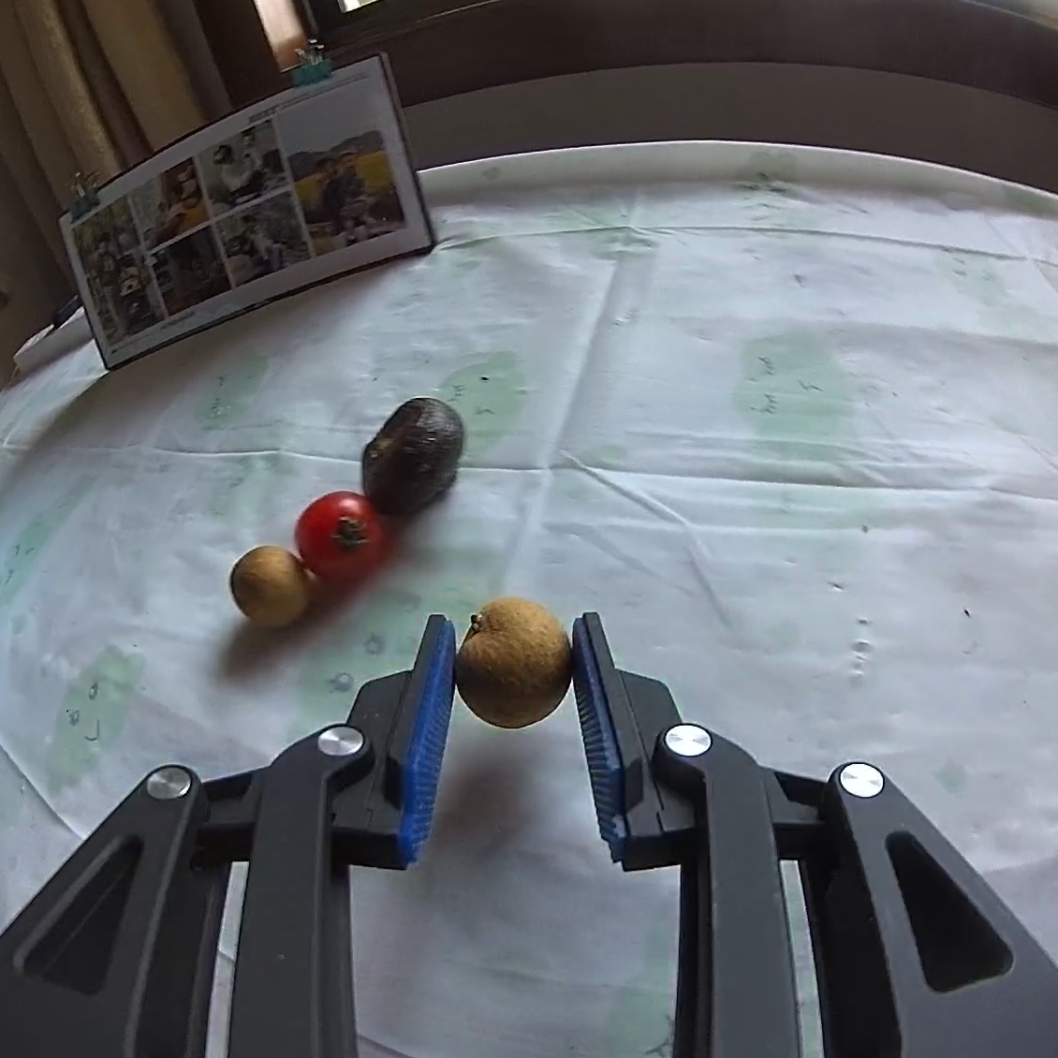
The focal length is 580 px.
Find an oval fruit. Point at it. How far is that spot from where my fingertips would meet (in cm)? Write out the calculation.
Where the fingertips would meet: pixel (518, 642), depth ≈ 12.9 cm
Oval fruit: pixel (516, 651), depth ≈ 11.3 cm
Forward = object depth - fingertip depth = 11.3 - 12.9 = -1.6 cm
Right of the fingertips ≈ -0.1 cm
Down from the fingertips ≈ -0.3 cm
Distance = √(forward² + right² + down²) = √((-1.6)² + (-0.1)² + (-0.3)²) = 1.6 cm
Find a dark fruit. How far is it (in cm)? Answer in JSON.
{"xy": [412, 456], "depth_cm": 17.4}
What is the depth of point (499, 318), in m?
0.27
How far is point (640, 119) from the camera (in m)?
0.56
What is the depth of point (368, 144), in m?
0.32
